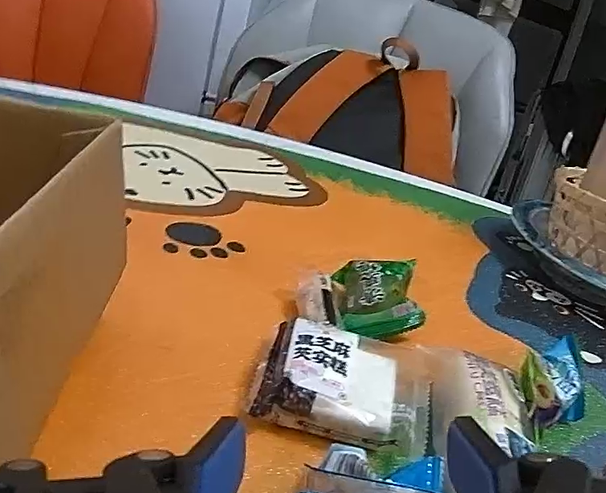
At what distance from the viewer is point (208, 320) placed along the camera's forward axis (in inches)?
12.29

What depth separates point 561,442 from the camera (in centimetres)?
28.4

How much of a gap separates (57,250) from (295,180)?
329 millimetres

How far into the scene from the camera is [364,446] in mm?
249

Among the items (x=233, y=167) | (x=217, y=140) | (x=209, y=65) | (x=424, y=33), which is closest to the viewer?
(x=233, y=167)

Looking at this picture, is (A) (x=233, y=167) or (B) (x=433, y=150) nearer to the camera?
(A) (x=233, y=167)

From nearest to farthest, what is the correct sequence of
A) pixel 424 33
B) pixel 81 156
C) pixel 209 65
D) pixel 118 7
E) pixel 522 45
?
1. pixel 81 156
2. pixel 424 33
3. pixel 118 7
4. pixel 209 65
5. pixel 522 45

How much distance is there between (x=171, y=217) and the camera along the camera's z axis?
404 mm

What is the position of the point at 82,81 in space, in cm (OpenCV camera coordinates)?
(-41.7, -31.3, 104.5)

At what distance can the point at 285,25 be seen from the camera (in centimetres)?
95.0

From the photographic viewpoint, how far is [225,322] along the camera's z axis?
31.5 centimetres

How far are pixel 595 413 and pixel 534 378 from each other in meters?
0.070

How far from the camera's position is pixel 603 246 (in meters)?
0.418

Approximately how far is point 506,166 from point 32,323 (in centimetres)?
201.2

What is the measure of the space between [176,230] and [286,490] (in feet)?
0.685

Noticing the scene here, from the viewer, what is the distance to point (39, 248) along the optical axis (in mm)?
181

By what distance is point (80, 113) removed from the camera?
0.252 metres

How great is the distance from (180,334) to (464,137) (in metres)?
0.655

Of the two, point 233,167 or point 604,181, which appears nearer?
point 604,181

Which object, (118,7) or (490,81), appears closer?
(490,81)

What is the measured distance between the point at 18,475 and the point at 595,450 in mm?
292

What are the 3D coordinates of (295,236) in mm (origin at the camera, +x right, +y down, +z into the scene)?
(-5, -7, 420)

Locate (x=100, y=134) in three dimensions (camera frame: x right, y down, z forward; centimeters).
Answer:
(-8.2, -4.6, 23.1)
